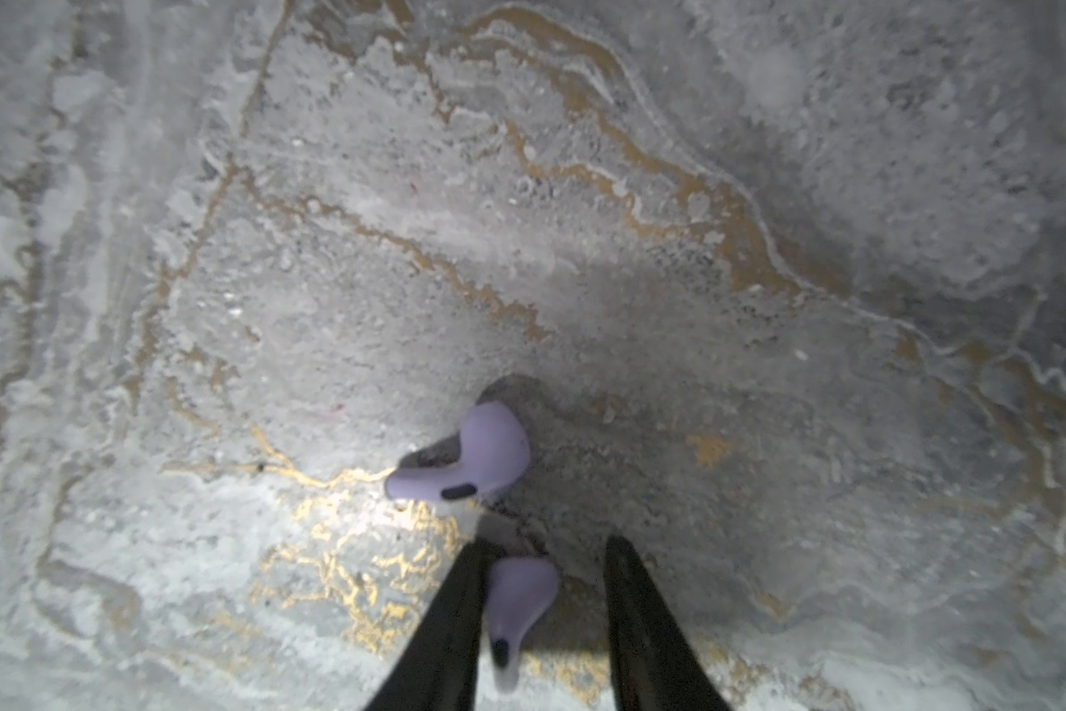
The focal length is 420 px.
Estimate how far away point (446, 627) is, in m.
0.07
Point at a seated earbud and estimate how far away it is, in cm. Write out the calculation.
Position in the image: (495, 445)
Endpoints: (425, 500), (520, 423)
Apparent size = sqrt((520 - 425)**2 + (500 - 423)**2) = 122 px
Real size ~ 2.4 cm
Distance = focal length * real size / apparent size = 420 * 2.4 / 122 = 8.3 cm
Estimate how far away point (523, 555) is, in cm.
9.7
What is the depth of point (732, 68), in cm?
8.5
